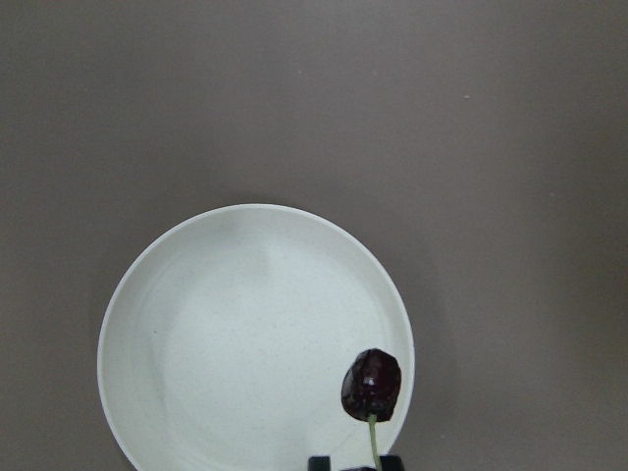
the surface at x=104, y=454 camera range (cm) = 30.5
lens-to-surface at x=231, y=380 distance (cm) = 30.4
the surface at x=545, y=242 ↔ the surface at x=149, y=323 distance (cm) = 27.7
